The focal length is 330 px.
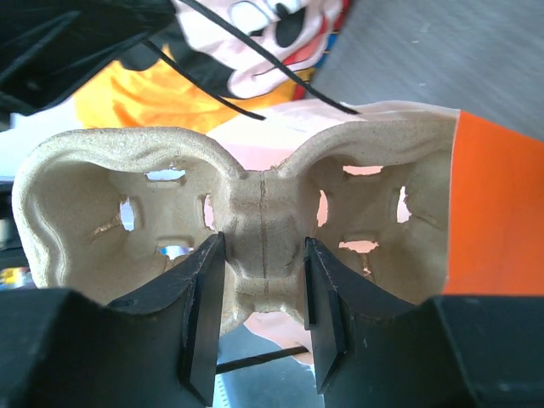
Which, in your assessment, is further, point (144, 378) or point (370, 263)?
point (370, 263)

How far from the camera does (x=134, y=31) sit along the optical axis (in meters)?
0.14

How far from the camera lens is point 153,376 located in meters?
0.06

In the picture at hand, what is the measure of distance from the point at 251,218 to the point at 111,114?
49.8 centimetres

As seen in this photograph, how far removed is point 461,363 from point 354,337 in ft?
0.10

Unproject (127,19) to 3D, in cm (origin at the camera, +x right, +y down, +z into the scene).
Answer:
(-6.1, -7.6, 13.7)

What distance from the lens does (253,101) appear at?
1.725 ft

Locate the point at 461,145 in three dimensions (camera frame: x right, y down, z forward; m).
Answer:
(0.081, -0.025, 0.142)

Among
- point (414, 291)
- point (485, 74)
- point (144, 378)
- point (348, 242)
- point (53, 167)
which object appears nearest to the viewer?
point (144, 378)

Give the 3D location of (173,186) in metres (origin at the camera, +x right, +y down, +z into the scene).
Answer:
(-0.052, -0.009, 0.174)

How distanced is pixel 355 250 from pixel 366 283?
103mm

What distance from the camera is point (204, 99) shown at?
1.678 ft

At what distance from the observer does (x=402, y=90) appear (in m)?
0.42

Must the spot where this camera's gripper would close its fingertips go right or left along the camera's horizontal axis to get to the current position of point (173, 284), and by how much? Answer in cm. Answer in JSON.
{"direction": "left", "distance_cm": 2.3}

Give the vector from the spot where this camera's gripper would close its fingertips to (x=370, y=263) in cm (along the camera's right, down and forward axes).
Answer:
(5.6, 1.5, 3.3)

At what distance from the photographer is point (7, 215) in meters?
0.39

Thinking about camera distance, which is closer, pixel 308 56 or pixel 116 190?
pixel 116 190

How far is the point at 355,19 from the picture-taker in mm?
476

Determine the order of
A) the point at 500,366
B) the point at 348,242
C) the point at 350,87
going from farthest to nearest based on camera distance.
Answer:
the point at 350,87 → the point at 348,242 → the point at 500,366

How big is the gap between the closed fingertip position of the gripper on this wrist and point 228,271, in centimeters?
2.3

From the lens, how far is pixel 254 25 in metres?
0.43

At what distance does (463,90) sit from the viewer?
0.36 meters

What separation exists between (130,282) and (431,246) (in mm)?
160

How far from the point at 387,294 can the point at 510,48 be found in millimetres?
359

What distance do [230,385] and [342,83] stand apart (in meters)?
0.69

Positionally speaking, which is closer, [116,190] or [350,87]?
[116,190]

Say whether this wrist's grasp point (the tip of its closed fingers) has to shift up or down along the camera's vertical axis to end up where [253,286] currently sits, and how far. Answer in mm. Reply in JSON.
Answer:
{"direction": "down", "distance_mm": 20}
